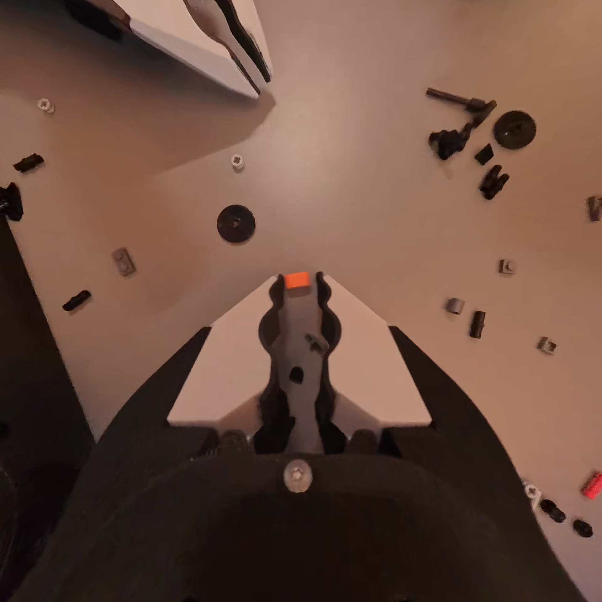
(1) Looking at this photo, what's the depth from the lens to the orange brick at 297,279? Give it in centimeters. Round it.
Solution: It's about 15 cm away.
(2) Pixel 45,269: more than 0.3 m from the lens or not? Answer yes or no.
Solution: No
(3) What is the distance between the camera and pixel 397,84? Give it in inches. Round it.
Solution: The camera is 6 in from pixel 397,84.
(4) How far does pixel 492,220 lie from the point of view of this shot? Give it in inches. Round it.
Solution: About 6 in.
